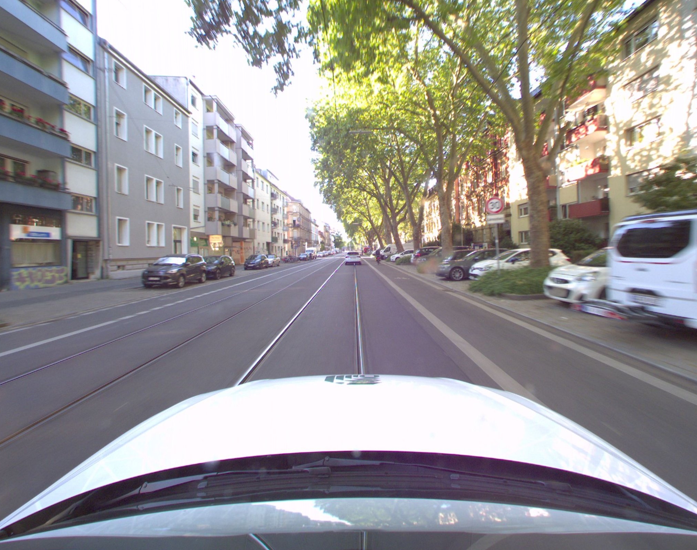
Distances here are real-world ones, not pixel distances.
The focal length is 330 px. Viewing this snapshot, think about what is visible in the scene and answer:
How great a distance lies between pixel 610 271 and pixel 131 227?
25290 millimetres

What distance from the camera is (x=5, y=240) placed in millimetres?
14286

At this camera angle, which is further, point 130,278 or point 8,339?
point 130,278

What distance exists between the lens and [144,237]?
2352 centimetres

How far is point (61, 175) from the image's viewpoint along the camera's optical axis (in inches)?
664

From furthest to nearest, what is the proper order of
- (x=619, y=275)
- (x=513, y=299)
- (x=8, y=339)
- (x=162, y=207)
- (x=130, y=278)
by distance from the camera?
(x=162, y=207) → (x=130, y=278) → (x=513, y=299) → (x=8, y=339) → (x=619, y=275)

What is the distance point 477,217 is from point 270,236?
34.8m

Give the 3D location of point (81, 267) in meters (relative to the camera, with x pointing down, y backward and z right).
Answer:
(-0.46, -19.27, -15.49)

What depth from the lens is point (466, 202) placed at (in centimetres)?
4919

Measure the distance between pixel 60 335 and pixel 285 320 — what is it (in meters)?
4.49

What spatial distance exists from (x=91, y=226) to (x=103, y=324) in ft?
49.1

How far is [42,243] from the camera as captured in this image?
54.0 feet

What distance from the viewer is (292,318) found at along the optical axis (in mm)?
7345

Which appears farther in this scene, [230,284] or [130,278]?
[130,278]

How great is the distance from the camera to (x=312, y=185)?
54.2 meters

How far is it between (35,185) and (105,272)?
650cm

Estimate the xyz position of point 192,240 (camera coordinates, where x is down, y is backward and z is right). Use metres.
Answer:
(-3.24, -31.09, -14.68)

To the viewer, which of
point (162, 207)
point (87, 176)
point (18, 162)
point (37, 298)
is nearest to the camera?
point (37, 298)

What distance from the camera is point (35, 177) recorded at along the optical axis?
48.4 feet

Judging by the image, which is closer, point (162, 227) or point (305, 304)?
point (305, 304)

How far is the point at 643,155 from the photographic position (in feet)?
62.1

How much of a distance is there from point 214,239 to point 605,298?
34423mm

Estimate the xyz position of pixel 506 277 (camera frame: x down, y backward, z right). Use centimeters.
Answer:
(3, -1098, 516)
